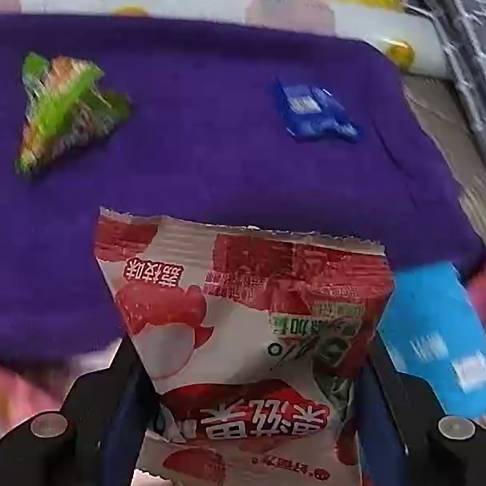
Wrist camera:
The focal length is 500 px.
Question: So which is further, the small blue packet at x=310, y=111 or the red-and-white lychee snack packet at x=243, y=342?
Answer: small blue packet

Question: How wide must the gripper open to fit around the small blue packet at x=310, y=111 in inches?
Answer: 2

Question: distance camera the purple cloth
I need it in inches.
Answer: 11

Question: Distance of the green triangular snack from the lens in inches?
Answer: 9

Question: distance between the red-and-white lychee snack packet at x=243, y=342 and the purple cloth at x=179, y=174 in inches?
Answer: 8

